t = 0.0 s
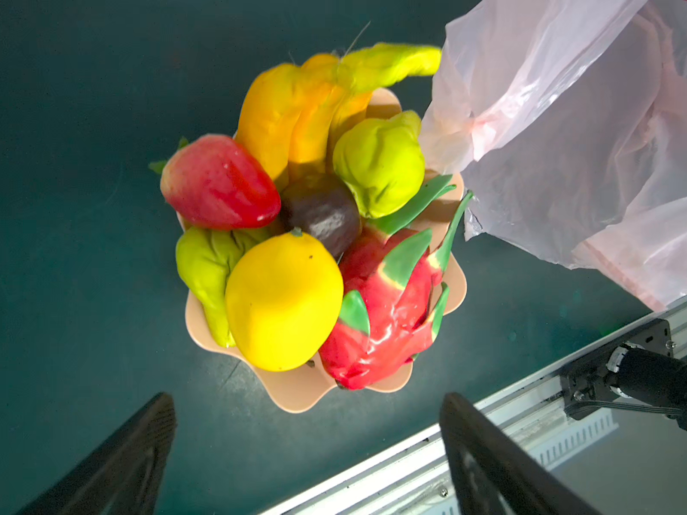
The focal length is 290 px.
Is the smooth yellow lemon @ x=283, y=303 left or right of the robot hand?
left

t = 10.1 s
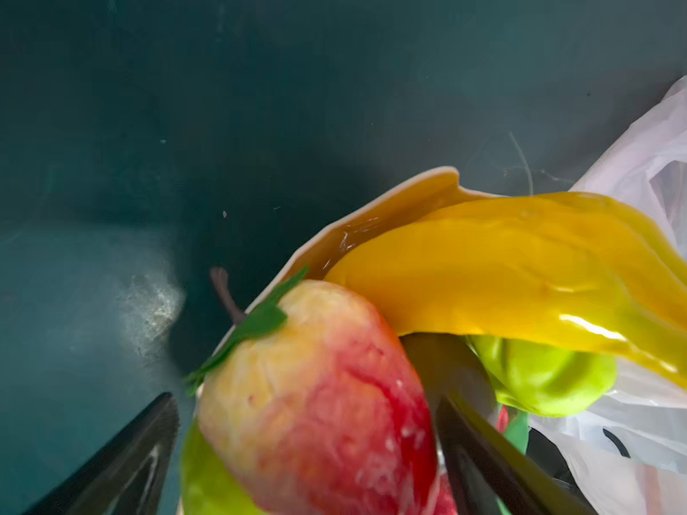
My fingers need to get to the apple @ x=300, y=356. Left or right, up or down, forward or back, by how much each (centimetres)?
left 0.2 centimeters, up 3.5 centimeters and back 1.0 centimeters

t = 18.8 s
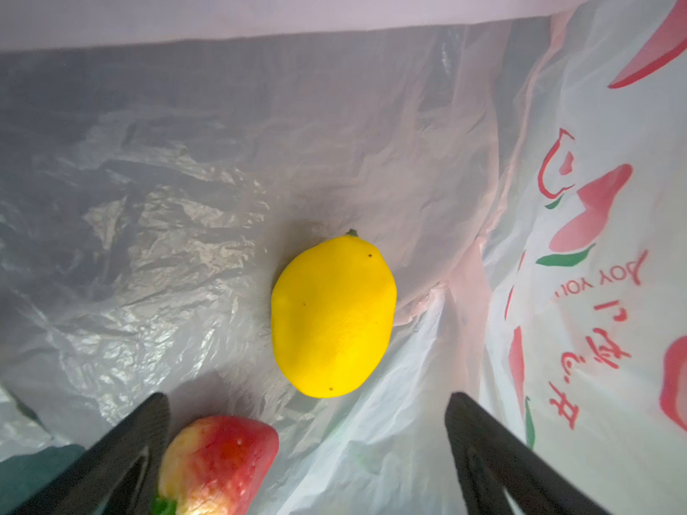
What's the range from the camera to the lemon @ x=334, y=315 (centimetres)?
13.3 centimeters

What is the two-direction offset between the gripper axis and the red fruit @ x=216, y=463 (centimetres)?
left 4.2 centimeters and down 5.4 centimeters

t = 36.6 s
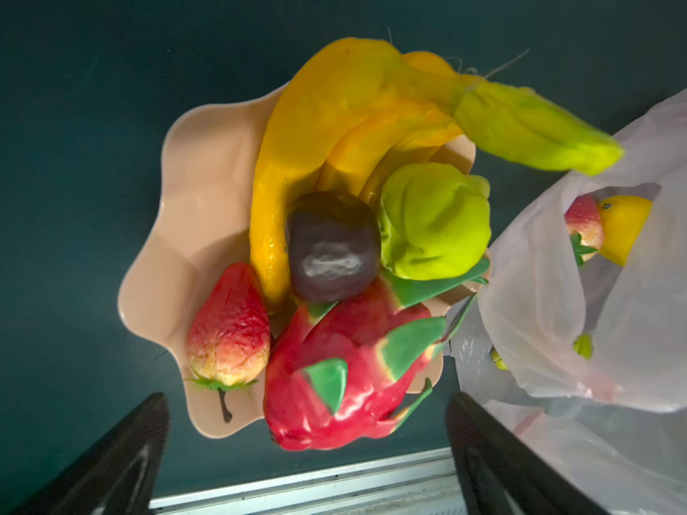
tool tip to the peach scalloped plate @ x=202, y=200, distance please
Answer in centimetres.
13.7 centimeters

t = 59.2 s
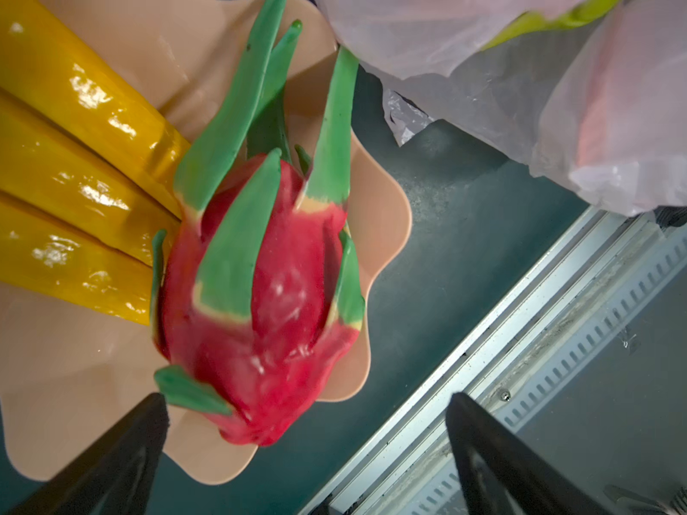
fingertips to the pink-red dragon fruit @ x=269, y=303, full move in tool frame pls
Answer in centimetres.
left 1.4 centimeters, up 2.5 centimeters and forward 2.4 centimeters

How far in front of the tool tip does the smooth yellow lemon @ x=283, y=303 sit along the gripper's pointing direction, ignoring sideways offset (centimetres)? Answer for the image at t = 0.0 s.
6.3 centimeters

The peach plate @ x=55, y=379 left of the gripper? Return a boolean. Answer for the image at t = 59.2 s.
true

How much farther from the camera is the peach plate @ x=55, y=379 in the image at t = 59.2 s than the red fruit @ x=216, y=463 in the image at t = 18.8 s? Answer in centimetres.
3.4 centimeters

